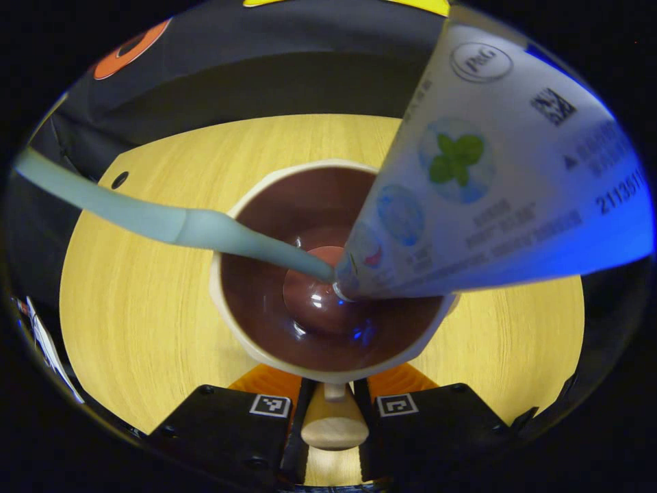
### Farther one, the surface at 207,167 or the surface at 293,98?
(A) the surface at 207,167
(B) the surface at 293,98
B

### Is it the case that the surface at 404,388 lies farther from the camera than the surface at 354,90?
(A) No
(B) Yes
A

### Pick the farther one: the surface at 293,146 or the surface at 191,266.
(A) the surface at 293,146
(B) the surface at 191,266
A

### Work out how far the surface at 285,124 is from the camera's viewpoint.
(A) 0.31 meters
(B) 0.48 meters
(C) 0.20 meters
A

